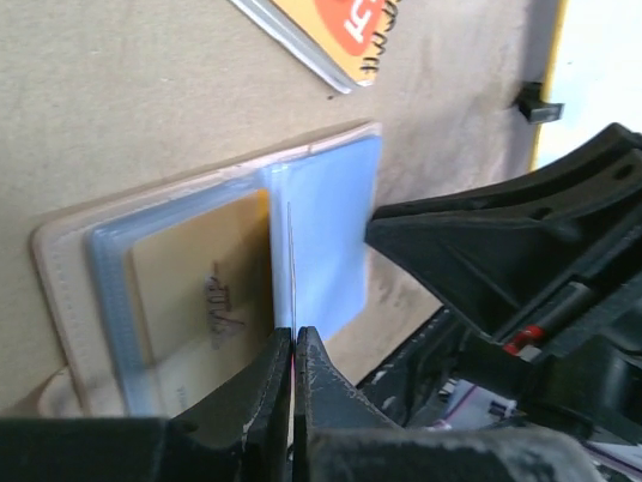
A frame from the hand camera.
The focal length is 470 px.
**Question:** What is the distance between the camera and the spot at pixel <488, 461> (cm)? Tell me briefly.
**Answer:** Somewhere near 3.2 centimetres.

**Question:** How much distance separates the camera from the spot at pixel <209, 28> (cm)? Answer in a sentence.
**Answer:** The spot at pixel <209, 28> sits about 13.5 centimetres away.

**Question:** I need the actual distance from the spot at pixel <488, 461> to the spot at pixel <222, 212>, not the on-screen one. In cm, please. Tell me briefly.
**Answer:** Around 13.3 centimetres, point to point.

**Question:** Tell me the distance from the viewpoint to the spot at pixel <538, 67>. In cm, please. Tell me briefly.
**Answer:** Roughly 43.0 centimetres from the viewpoint.

